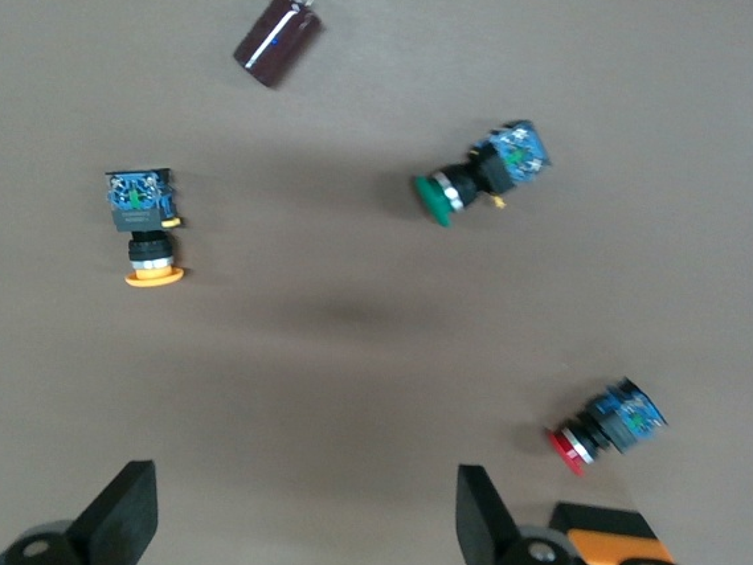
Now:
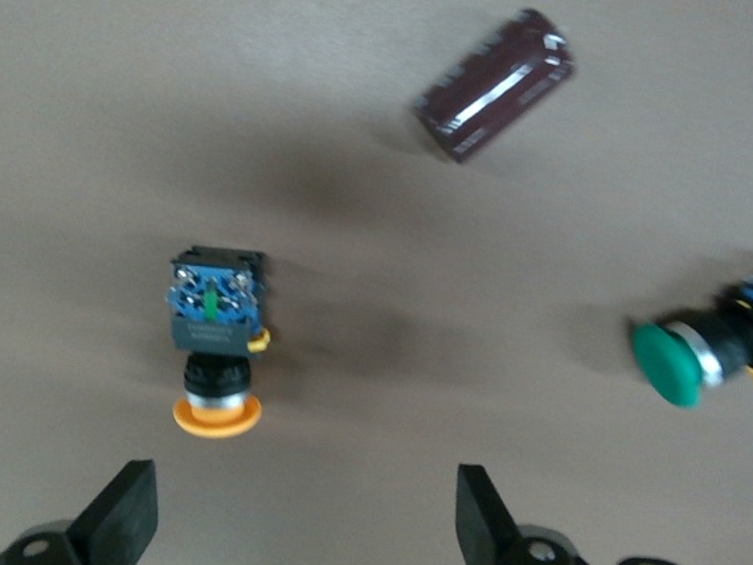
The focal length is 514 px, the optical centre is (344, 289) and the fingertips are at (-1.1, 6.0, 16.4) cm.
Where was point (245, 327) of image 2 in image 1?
[157, 209]
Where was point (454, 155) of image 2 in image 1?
[264, 83]
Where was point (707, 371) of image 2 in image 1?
[451, 198]
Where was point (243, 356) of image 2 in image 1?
[160, 231]
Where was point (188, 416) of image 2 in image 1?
[134, 278]
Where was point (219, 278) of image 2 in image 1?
[136, 180]
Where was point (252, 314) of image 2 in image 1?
[161, 202]
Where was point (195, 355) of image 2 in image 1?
[133, 237]
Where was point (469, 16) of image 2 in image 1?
out of view
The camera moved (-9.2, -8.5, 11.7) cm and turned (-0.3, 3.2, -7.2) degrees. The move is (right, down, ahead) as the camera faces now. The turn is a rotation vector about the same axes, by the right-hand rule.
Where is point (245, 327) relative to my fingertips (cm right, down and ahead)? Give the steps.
In image 1: (157, 209)
Lens distortion: small
Without the rotation = (157, 209) rotated by (0.3, -3.2, 7.2) degrees = (136, 179)
Shift in y = 179 - 327 = -148 px
Pixels from centre = 179 - 289 = -110 px
Depth = (focal length · move down - pixels from centre · move ahead) / shift = (514 · (-8.5) - (-110) · 11.7) / (-148) = (-4369 - (-1287)) / (-148) = -3082 / (-148) = 20.8 cm
Right of the camera = (x - centre x) · depth / focal length = (245 - 344) · 20.8 / 514 = -4.0 cm
Down from the camera = (y - centre y) · depth / focal length = (327 - 289) · 20.8 / 514 = 1.5 cm
From the fingertips = (right, down, depth) - fingertips = (-4.0, 1.5, 20.8) - (-1.1, 6.0, 16.4) = (-2.9, -4.5, 4.4) cm
Between the fingers? no
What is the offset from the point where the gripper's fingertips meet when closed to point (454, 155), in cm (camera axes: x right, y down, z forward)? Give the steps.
In image 1: (264, 83)
Lens distortion: small
Without the rotation = (264, 83) rotated by (0.3, -3.2, 7.2) degrees = (261, 68)
Shift in x = 261 - 454 = -193 px
Pixels from centre = 261 - 344 = -83 px
Depth = (focal length · move right - pixels from centre · move ahead) / shift = (514 · (-9.2) - (-83) · 11.7) / (-193) = (-4728.8 - (-971.1)) / (-193) = -3757.7 / (-193) = 19.5 cm
Right of the camera = (x - centre x) · depth / focal length = (454 - 344) · 19.5 / 514 = 4.2 cm
Down from the camera = (y - centre y) · depth / focal length = (155 - 289) · 19.5 / 514 = -5.1 cm
From the fingertips = (right, down, depth) - fingertips = (4.2, -5.1, 19.5) - (-1.1, 6.0, 16.4) = (5.3, -11.1, 3.1) cm
Between the fingers? no
